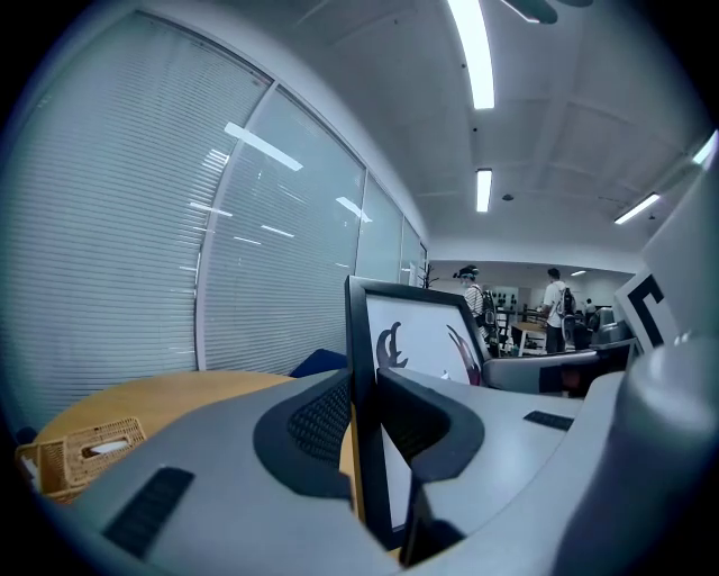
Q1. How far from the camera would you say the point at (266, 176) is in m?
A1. 0.71 m from the camera.

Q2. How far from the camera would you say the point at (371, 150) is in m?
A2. 1.53 m from the camera.

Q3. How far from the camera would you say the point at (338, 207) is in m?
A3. 1.20 m from the camera.

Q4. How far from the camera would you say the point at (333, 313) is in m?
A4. 1.24 m from the camera.

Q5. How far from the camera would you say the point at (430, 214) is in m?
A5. 3.89 m from the camera.

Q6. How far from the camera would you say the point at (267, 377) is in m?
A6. 0.62 m from the camera.

